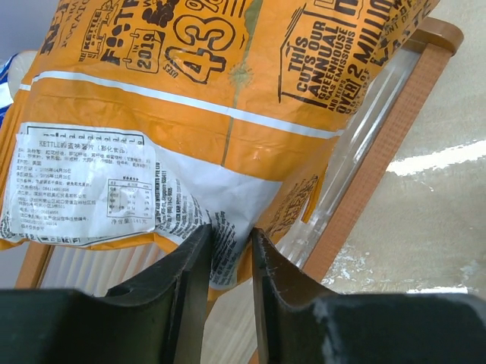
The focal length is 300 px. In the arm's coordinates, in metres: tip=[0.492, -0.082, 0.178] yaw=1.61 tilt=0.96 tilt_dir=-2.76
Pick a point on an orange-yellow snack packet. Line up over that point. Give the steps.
Orange-yellow snack packet: pixel (190, 83)
Where the gripper would land: (231, 233)
Error right in the picture ≈ -0.002 m
Error up in the picture ≈ 0.064 m
Picture right, in the arm's axes = (cos(yaw), sin(yaw)) = (cos(1.61), sin(1.61)) = (-0.039, 0.999)
Picture up, in the arm's axes = (-sin(yaw), cos(yaw)) = (-0.999, -0.039)
Move = error right × picture right + error up × picture up = -0.002 × (-0.039, 0.999) + 0.064 × (-0.999, -0.039) = (-0.064, -0.004) m
Target = tip + move = (0.492, -0.082) + (-0.064, -0.004) = (0.428, -0.086) m
Distance to move = √((-0.064)² + (-0.004)²) = 0.064 m
Lined up before the move (within 0.02 m)? 0.064 ≥ 0.02, so no
